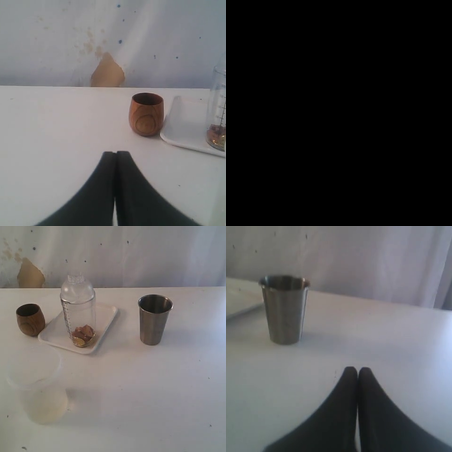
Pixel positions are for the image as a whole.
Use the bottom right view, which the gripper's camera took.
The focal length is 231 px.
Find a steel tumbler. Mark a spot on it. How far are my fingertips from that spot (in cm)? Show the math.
Where the fingertips would meet: pixel (358, 393), depth ≈ 12.0 cm
Steel tumbler: pixel (284, 309), depth ≈ 41.2 cm
Forward = object depth − fingertip depth = 41.2 − 12.0 = 29.2 cm
Right of the fingertips ≈ -12.7 cm
Down from the fingertips ≈ -6.7 cm
Straight-line distance = √(forward² + right² + down²) = √(29.2² + (-12.7)² + (-6.7)²) = 32.5 cm
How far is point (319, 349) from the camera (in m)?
0.476
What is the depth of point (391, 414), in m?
0.076
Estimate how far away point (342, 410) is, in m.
0.077
